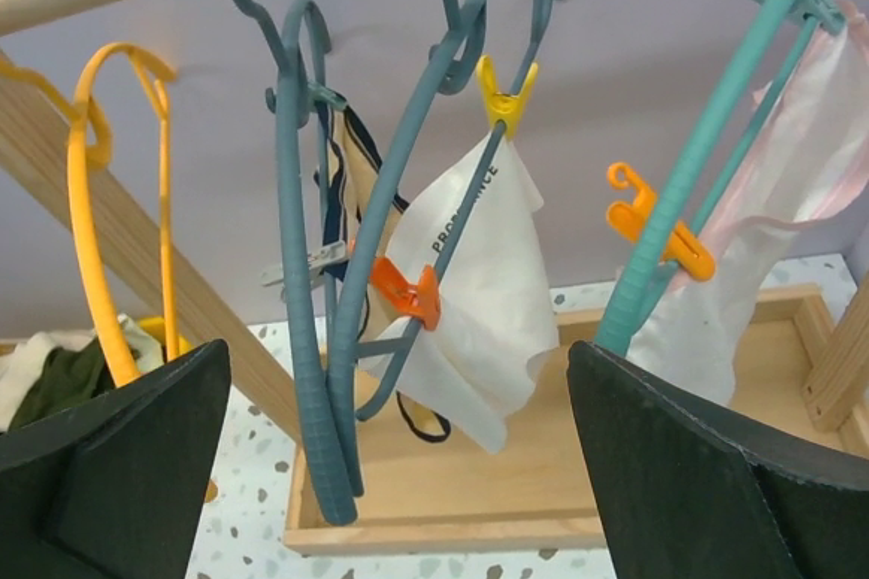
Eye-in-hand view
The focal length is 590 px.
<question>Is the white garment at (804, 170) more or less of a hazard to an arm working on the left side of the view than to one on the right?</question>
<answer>Less</answer>
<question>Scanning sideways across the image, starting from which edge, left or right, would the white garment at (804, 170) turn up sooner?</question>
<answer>Right</answer>
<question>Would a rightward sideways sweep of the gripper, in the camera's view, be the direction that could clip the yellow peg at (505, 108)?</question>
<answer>Yes</answer>
